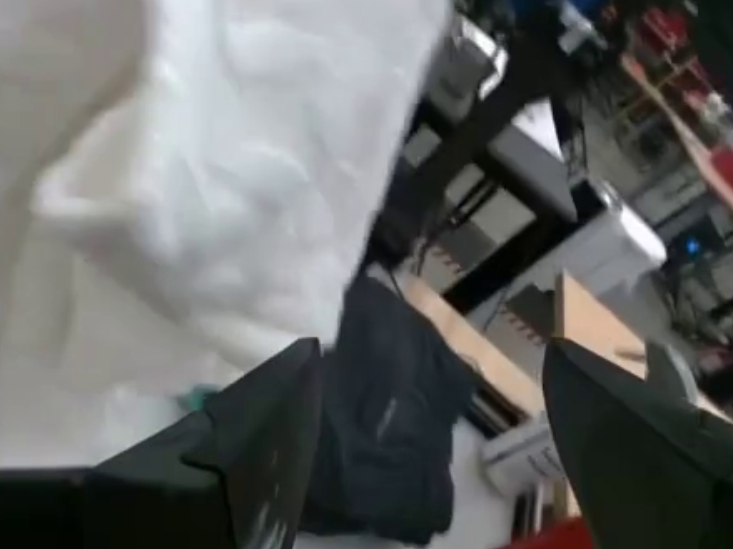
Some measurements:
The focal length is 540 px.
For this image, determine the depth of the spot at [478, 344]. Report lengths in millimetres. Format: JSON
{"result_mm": 848}

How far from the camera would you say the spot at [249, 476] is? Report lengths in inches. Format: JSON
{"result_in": 2.6}

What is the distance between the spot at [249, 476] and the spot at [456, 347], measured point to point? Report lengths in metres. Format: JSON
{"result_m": 0.759}

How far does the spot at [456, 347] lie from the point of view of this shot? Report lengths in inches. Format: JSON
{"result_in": 31.7}

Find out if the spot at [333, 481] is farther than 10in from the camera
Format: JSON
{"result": true}

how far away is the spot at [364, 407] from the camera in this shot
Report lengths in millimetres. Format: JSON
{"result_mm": 489}

